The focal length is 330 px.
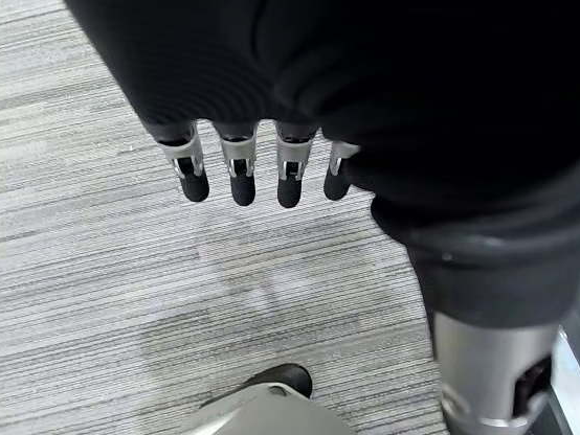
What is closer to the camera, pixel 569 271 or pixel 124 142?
pixel 569 271

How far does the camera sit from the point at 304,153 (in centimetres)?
13.6

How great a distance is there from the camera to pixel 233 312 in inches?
21.35

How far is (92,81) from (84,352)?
1.912 feet

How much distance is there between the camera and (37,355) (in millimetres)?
514

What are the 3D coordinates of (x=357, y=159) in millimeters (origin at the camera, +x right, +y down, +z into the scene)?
(13, -11, 66)

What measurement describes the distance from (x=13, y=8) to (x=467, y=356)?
1.21 m

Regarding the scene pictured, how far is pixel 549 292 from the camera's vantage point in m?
0.07

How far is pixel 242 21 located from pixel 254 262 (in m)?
0.54

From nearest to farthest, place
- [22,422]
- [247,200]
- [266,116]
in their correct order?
[266,116]
[247,200]
[22,422]

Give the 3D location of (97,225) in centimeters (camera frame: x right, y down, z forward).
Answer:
(-36.1, 1.5, 60.6)

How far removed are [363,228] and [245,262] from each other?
0.738ft

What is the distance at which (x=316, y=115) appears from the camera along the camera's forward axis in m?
0.07

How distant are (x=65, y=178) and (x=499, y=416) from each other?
30.02 inches

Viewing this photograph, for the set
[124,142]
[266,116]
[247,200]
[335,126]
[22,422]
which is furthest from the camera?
[124,142]

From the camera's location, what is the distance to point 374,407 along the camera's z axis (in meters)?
0.49

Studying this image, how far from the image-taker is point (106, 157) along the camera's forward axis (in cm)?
66.5

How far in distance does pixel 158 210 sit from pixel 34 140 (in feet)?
1.07

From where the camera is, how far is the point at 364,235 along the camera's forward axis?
0.60m

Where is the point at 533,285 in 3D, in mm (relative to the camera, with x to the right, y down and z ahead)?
(53, 15, 72)

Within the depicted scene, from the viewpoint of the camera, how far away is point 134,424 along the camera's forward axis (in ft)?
1.56

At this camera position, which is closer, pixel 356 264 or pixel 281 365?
pixel 281 365
